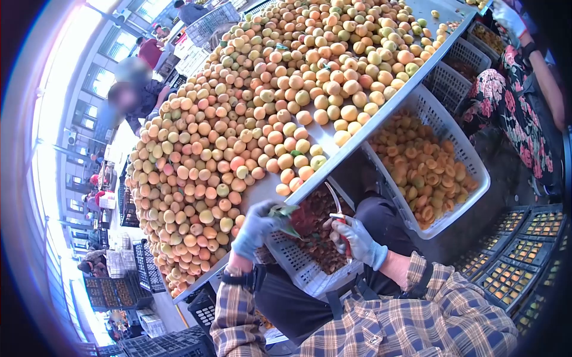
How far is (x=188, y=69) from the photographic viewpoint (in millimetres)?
1553

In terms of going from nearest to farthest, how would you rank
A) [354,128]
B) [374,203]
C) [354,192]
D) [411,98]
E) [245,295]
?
[245,295]
[374,203]
[354,128]
[411,98]
[354,192]

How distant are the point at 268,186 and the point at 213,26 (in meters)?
1.780

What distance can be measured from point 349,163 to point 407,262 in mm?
580

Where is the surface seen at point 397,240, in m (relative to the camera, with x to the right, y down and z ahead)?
(0.234, 0.157, 0.356)

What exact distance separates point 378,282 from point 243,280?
1.039ft

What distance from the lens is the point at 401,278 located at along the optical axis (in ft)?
0.963

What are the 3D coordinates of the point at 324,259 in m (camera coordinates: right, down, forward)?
(0.139, 0.428, 0.818)

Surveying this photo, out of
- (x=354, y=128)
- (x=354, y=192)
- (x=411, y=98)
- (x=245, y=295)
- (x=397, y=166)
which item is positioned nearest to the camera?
(x=245, y=295)

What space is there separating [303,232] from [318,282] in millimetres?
244

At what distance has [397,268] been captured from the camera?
0.298 meters

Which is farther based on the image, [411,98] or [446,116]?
[411,98]

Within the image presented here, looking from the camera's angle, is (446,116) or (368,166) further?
(368,166)

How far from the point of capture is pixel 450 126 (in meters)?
0.485

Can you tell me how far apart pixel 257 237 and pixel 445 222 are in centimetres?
57.5

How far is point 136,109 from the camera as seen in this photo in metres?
1.006

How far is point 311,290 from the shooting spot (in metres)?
0.610

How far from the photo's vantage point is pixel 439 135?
1.954 ft

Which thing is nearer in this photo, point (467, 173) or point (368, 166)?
point (467, 173)

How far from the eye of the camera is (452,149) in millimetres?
516

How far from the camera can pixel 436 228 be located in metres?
0.446

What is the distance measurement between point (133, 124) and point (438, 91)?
2.147m

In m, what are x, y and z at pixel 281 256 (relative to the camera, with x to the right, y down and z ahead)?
(-0.061, 0.331, 0.665)
